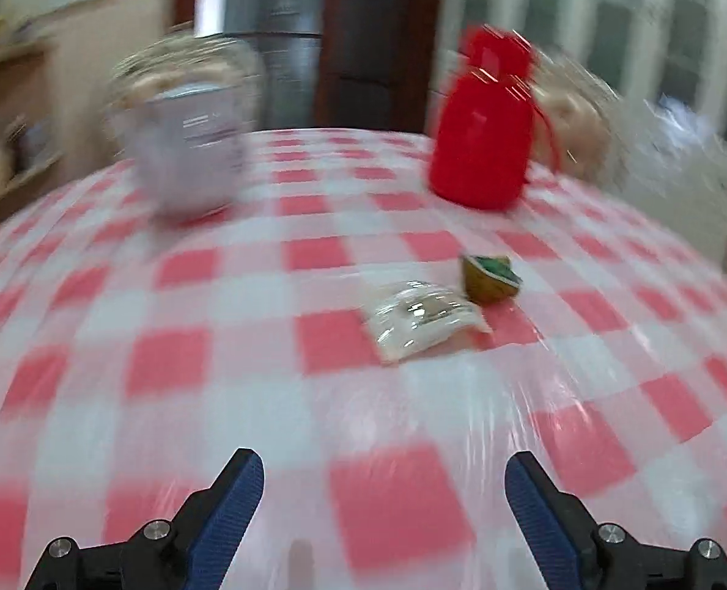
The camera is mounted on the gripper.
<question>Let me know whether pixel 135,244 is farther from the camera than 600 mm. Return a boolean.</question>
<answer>False</answer>
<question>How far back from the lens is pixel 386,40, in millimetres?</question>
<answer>Looks like 2047 mm.</answer>
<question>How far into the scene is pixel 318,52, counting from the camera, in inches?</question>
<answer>I'd estimate 58.6 in.</answer>
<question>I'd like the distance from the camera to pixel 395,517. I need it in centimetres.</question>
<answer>Around 13.6 cm.</answer>
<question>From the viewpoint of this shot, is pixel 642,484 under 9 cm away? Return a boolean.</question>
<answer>False</answer>
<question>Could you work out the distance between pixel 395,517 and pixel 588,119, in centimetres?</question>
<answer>It's about 113.6 cm.</answer>
